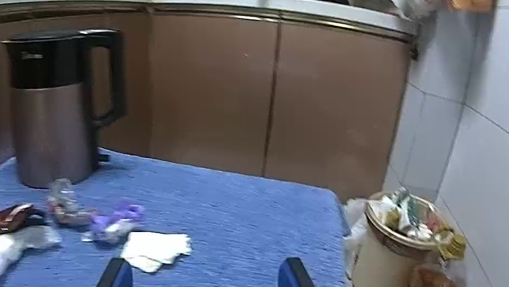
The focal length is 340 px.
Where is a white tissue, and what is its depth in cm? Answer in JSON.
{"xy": [147, 251], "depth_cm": 37.4}
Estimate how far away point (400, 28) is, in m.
0.887
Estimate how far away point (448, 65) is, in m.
0.753
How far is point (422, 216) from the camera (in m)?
0.863
